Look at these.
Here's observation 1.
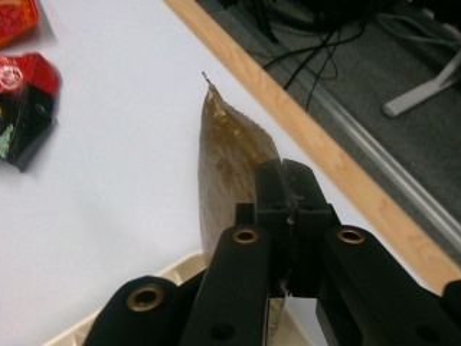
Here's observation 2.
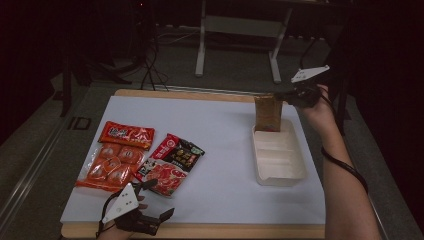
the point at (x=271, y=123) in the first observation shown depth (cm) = 39.4
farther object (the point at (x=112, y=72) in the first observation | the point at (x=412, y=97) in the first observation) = point at (x=412, y=97) in the first observation
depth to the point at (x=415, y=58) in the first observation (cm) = 153.4
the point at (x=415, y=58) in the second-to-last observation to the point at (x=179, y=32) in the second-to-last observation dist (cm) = 152.2
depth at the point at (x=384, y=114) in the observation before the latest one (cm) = 131.2
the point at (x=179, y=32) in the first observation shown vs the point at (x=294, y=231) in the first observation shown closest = point at (x=294, y=231) in the first observation shown
